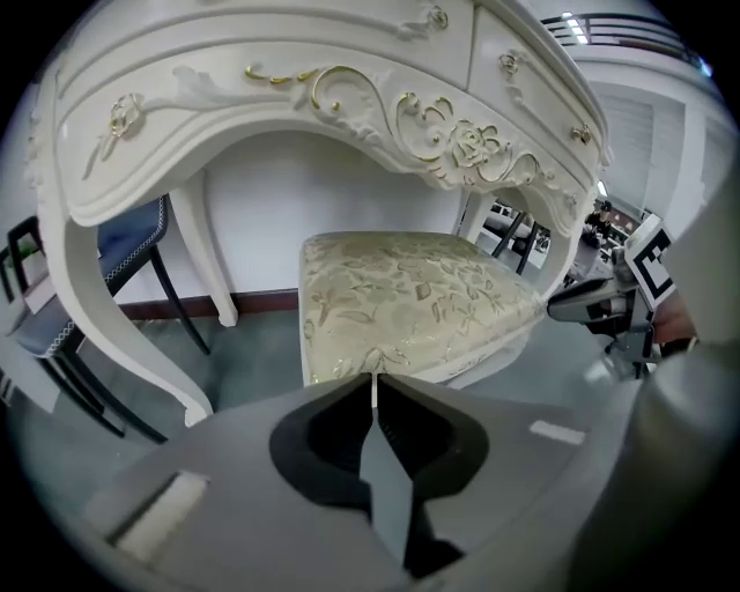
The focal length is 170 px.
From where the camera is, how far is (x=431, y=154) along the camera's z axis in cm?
11.2

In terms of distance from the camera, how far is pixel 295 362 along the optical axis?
51.2cm

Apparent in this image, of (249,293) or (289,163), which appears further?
(249,293)

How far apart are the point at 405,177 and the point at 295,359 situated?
26.93 inches

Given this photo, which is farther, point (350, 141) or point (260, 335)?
point (260, 335)

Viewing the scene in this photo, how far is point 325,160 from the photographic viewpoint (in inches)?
15.85

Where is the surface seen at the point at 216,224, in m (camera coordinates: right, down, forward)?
(-0.464, -0.204, 0.401)

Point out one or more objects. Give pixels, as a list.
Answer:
- stool [405,294]
- white table [230,104]

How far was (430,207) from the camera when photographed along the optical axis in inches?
23.06

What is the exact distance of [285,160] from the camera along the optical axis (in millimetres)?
370

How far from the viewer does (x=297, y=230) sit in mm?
504

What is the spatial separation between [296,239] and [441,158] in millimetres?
505

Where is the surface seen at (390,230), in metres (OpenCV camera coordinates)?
(0.065, -0.223, 0.600)

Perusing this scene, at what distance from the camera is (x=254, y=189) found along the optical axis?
0.39 m

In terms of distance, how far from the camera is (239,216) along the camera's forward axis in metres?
0.42

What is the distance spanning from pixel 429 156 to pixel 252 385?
2.085 feet

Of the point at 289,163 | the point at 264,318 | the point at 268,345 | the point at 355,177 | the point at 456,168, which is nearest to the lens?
the point at 456,168

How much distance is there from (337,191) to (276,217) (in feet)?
0.64
